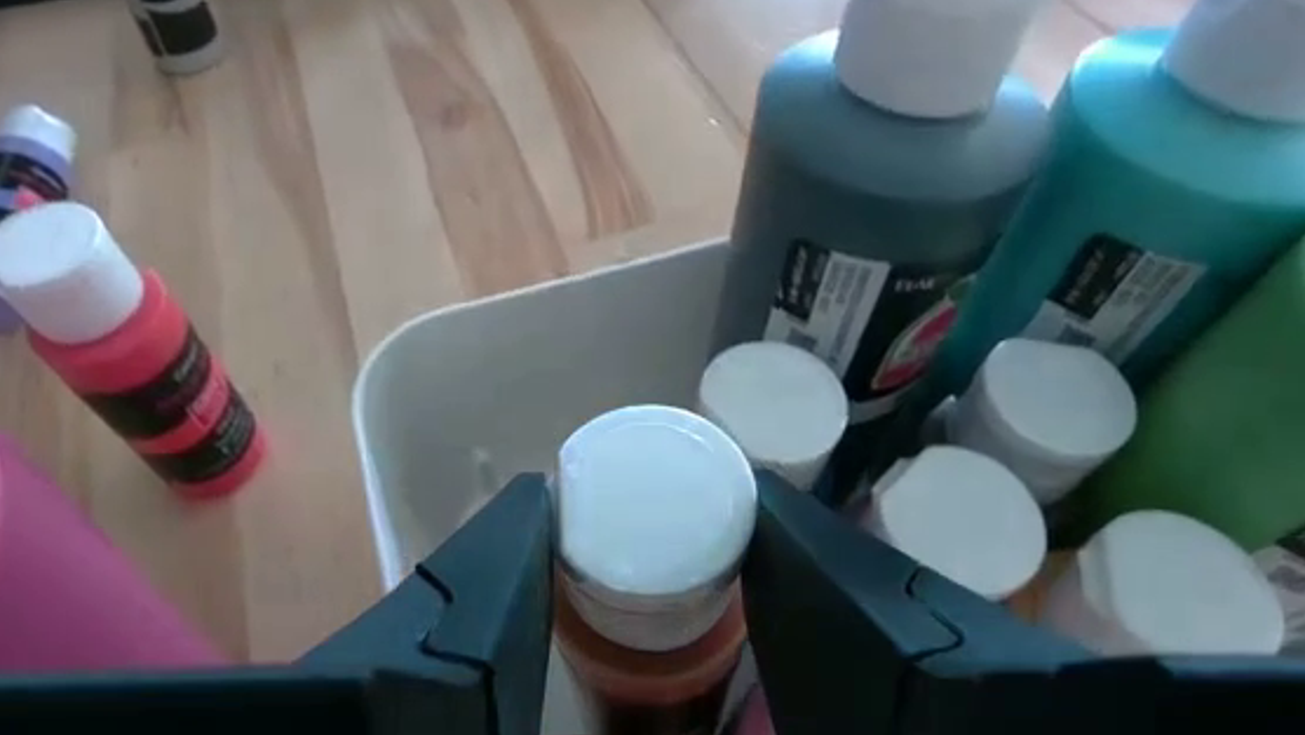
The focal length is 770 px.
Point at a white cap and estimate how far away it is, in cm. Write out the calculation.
Pixel: (656, 491)
Edges: (656, 407), (656, 649)
Span in pixels = 649 - 407 = 242 px
Real span: about 3.2 cm
Distance from the camera = focal length * real span / span in pixels = 770 * 3.2 / 242 = 10.2 cm
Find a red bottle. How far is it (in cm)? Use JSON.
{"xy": [113, 336], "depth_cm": 18.7}
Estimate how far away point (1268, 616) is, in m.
0.116
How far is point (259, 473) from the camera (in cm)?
25.0
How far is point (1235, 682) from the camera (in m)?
0.035
